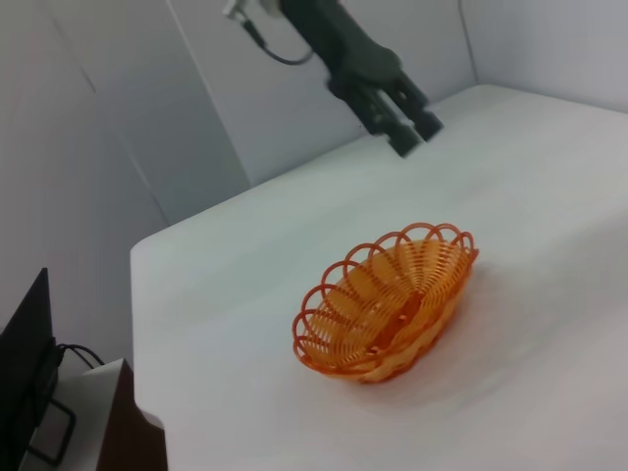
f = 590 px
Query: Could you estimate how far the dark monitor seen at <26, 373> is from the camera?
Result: Around 0.815 m.
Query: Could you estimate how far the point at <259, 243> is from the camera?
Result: Around 0.728 m.
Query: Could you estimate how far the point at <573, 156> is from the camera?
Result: Around 0.632 m.
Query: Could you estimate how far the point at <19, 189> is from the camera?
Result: Around 1.144 m.
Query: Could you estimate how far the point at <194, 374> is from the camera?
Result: Around 0.540 m.
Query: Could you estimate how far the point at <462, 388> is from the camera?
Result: Around 0.409 m.
